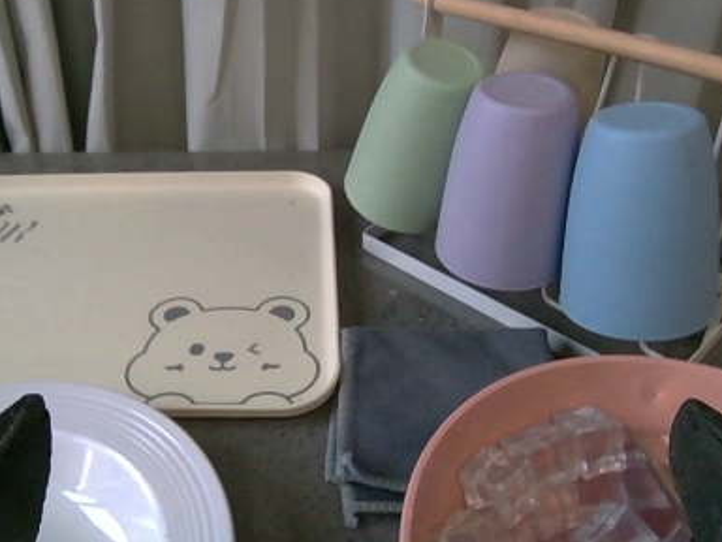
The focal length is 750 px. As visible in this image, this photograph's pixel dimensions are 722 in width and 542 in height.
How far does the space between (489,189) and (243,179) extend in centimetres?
28.0

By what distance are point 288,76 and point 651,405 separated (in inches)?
17.07

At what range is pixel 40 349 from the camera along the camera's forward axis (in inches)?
17.77

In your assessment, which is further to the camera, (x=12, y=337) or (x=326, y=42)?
(x=326, y=42)

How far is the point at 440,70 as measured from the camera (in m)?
0.427

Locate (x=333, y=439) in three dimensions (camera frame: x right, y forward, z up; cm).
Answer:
(-1.5, 40.1, -8.9)

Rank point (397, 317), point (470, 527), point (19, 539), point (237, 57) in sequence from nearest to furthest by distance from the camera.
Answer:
point (19, 539) < point (470, 527) < point (397, 317) < point (237, 57)

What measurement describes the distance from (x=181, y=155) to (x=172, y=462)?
0.388m

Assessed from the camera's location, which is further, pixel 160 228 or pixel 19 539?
pixel 160 228

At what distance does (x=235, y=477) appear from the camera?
379 mm

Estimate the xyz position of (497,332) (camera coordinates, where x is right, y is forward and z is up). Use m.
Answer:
(0.080, 0.453, -0.036)

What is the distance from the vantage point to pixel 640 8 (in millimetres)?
627

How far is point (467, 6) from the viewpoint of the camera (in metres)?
0.488

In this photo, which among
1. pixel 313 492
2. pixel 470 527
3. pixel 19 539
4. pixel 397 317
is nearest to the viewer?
pixel 19 539

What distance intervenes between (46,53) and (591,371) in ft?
1.706

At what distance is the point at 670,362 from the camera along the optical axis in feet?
1.045

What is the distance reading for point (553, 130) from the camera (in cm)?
38.3

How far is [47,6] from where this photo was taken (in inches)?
23.30

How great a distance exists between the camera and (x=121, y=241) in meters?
0.553

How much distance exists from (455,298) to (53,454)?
269 mm

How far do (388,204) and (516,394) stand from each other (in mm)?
195

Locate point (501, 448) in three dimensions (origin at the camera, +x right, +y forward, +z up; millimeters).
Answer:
(55, 305, -71)
